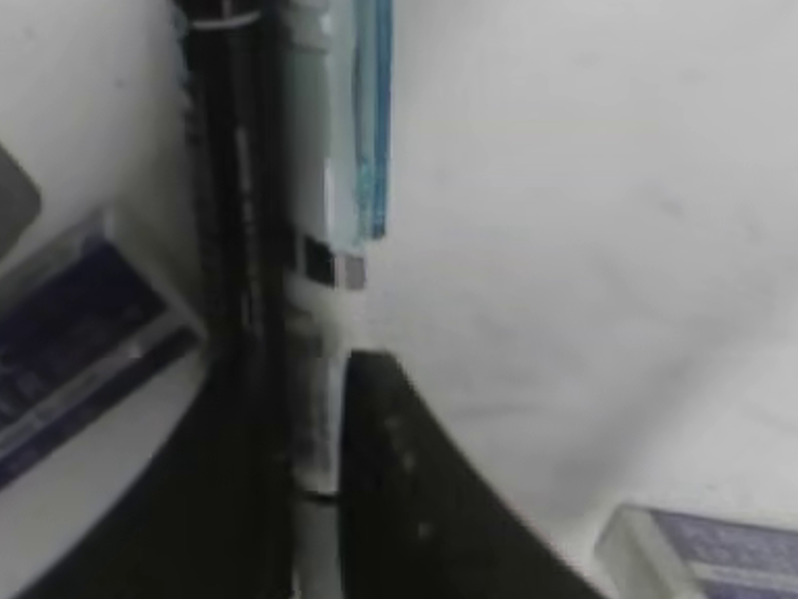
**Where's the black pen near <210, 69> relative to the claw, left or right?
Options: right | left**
left

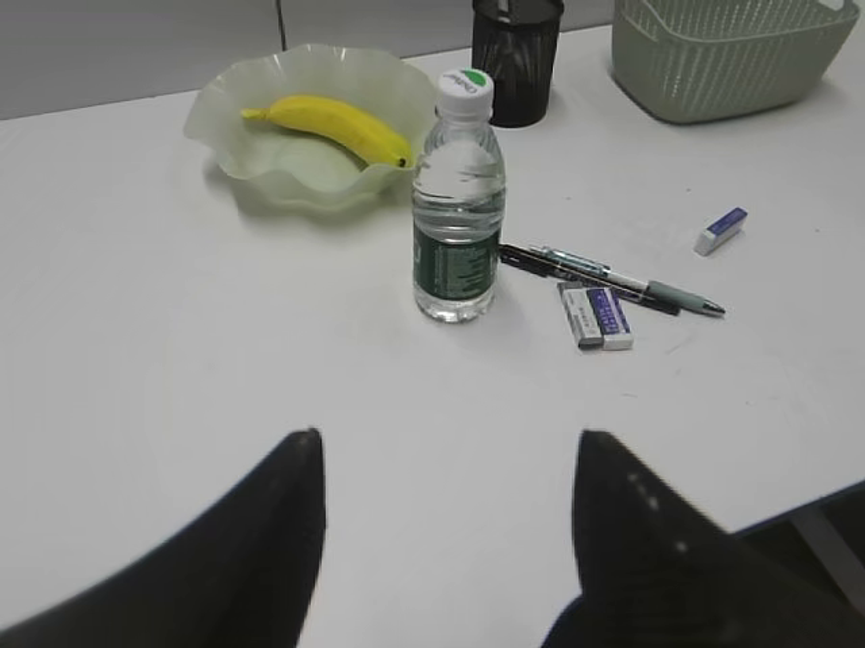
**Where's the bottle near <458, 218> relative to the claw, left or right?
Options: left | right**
right

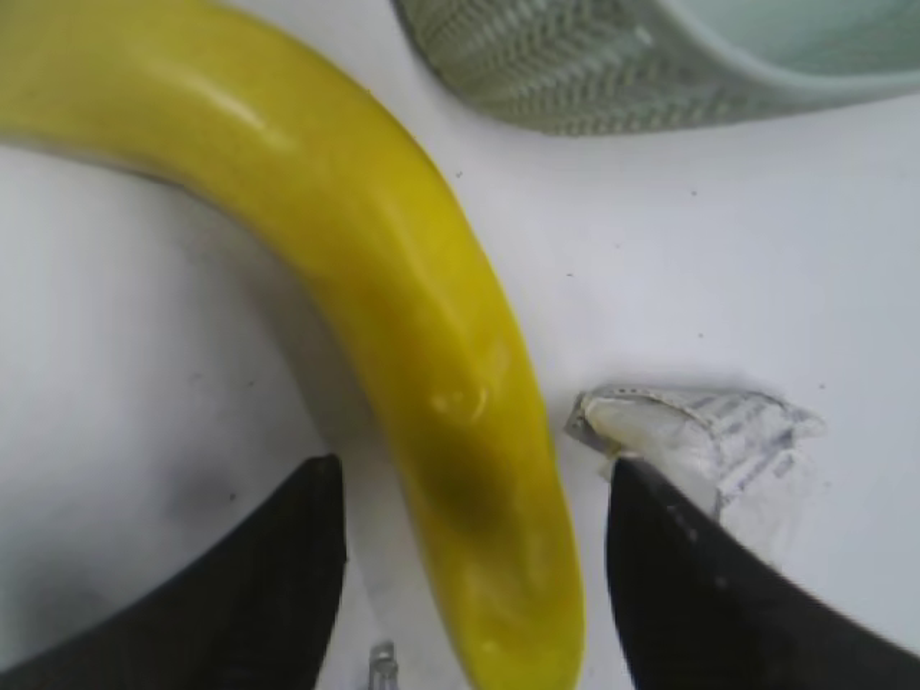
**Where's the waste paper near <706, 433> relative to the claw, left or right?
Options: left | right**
right

